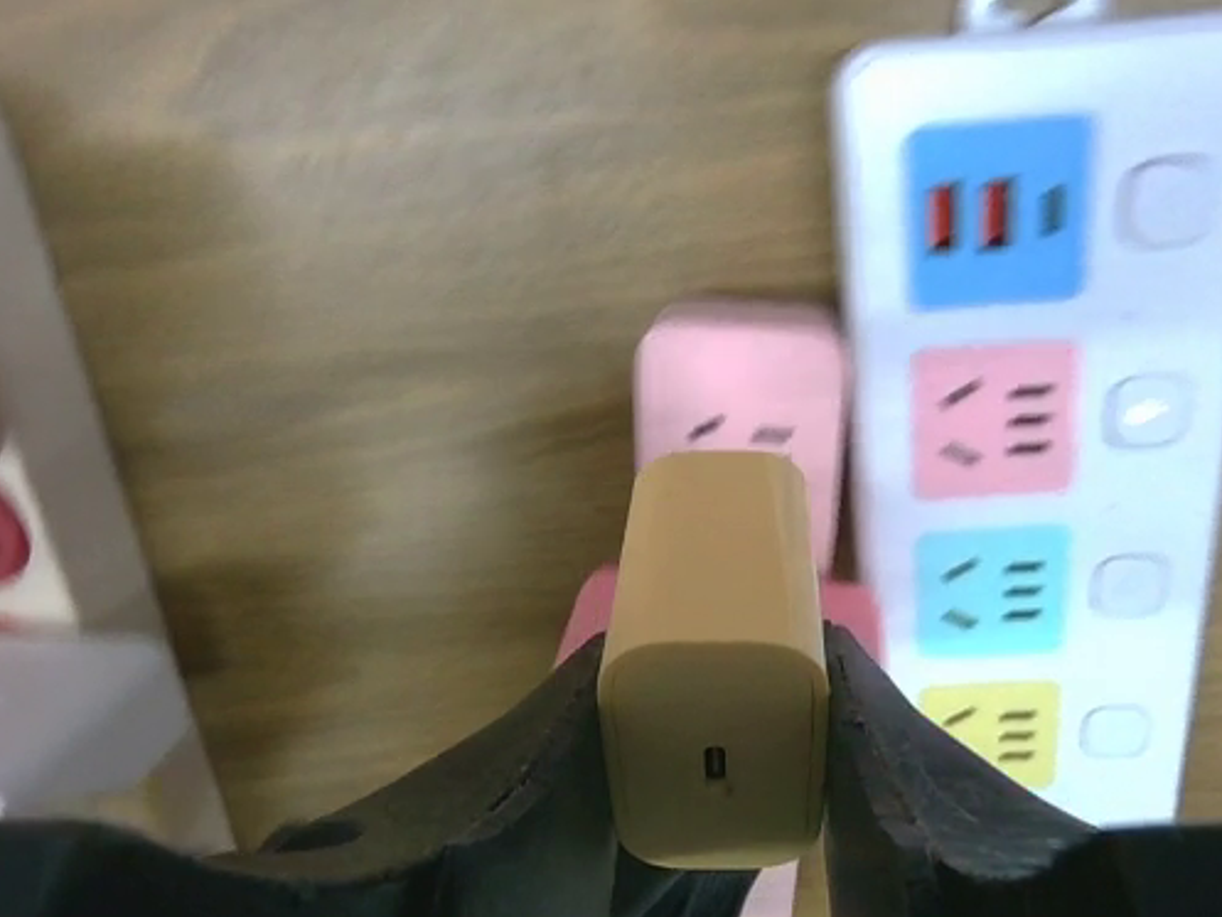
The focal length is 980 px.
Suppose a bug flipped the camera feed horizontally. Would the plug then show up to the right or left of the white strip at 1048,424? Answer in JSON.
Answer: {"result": "right"}
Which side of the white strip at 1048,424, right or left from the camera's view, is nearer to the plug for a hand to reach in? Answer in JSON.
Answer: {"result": "left"}
